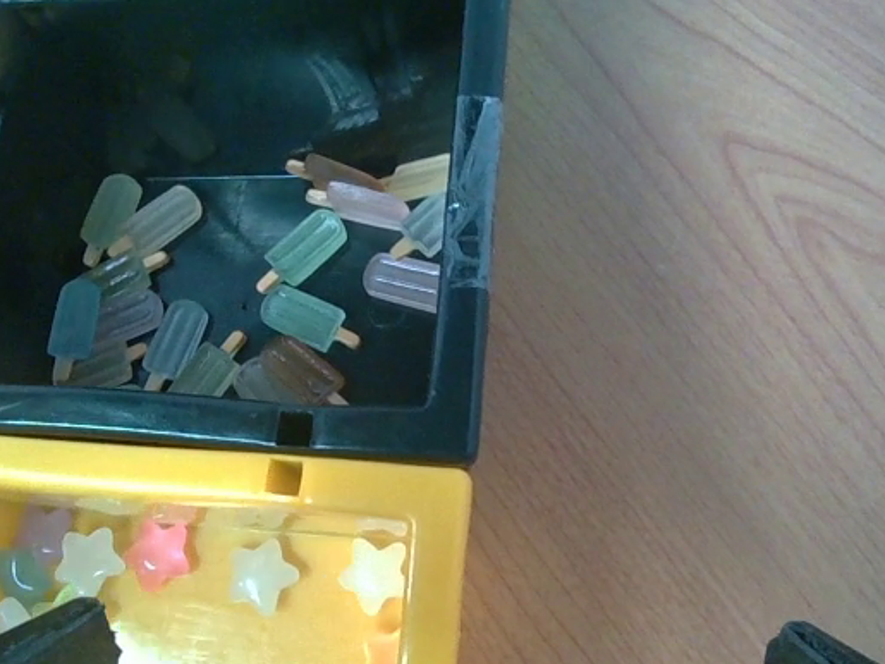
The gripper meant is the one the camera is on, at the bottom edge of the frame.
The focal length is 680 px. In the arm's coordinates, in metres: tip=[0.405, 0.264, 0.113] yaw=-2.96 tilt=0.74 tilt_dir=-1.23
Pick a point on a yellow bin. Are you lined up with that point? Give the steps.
Yellow bin: pixel (11, 477)
Going straight down, the gripper lands at: (466, 641)
Gap right in the image ≈ -0.093 m
Gap up in the image ≈ 0.030 m
Image right, in the arm's axes = (cos(yaw), sin(yaw)) = (cos(-2.96), sin(-2.96)) = (-0.984, -0.181)
Image up, in the arm's axes = (-sin(yaw), cos(yaw)) = (0.181, -0.984)
Move = gap right × image right + gap up × image up = -0.093 × (-0.984, -0.181) + 0.030 × (0.181, -0.984) = (0.097, -0.013) m
New position = tip + move = (0.405, 0.264) + (0.097, -0.013) = (0.502, 0.251) m
Distance to move = √(0.097² + (-0.013)²) = 0.098 m
Lined up (within 0.02 m)? 0.098 ≥ 0.02, so no
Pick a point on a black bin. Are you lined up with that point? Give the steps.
Black bin: pixel (377, 85)
Going straight down, the gripper lands at: (466, 641)
Gap right in the image ≈ -0.029 m
Gap up in the image ≈ 0.148 m
Image right, in the arm's axes = (cos(yaw), sin(yaw)) = (cos(-2.96), sin(-2.96)) = (-0.984, -0.181)
Image up, in the arm's axes = (-sin(yaw), cos(yaw)) = (0.181, -0.984)
Move = gap right × image right + gap up × image up = -0.029 × (-0.984, -0.181) + 0.148 × (0.181, -0.984) = (0.055, -0.140) m
New position = tip + move = (0.405, 0.264) + (0.055, -0.140) = (0.460, 0.124) m
Distance to move = √(0.055² + (-0.140)²) = 0.150 m
Lined up (within 0.02 m)? 0.150 ≥ 0.02, so no
